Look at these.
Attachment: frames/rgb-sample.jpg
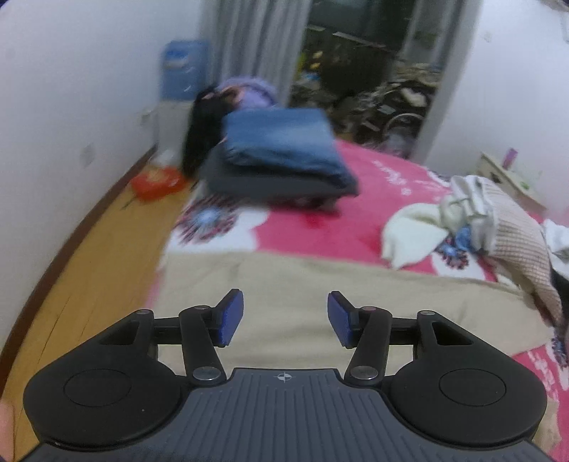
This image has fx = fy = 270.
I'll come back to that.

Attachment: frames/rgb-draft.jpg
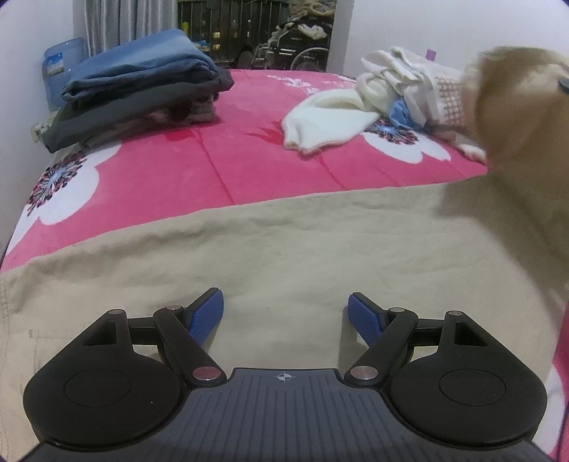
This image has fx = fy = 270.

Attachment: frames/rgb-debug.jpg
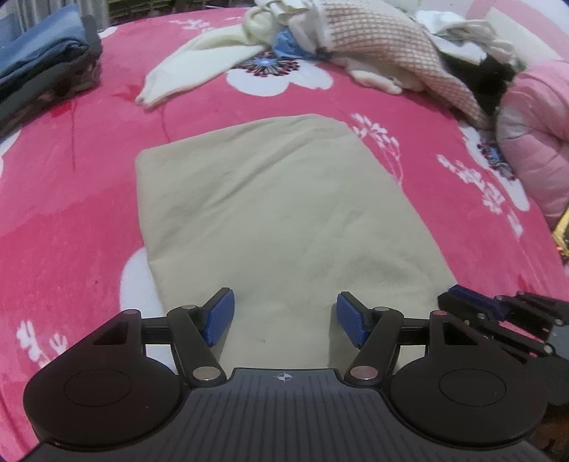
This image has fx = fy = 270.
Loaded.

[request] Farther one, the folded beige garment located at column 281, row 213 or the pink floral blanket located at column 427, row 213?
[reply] The pink floral blanket
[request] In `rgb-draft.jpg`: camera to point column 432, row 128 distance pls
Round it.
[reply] About 18 inches
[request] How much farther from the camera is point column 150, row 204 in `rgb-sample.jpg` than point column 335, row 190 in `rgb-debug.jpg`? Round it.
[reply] 38 inches
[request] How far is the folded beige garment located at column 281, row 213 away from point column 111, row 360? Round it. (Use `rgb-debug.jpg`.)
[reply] About 6 inches
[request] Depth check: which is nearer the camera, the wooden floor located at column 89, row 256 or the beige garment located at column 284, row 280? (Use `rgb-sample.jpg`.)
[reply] The beige garment
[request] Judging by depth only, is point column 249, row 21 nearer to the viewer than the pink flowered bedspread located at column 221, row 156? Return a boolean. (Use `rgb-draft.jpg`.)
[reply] False
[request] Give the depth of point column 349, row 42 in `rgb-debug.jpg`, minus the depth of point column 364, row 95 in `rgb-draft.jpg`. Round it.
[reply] -4 inches
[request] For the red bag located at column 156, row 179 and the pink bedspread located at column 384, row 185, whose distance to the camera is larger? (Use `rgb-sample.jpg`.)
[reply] The red bag
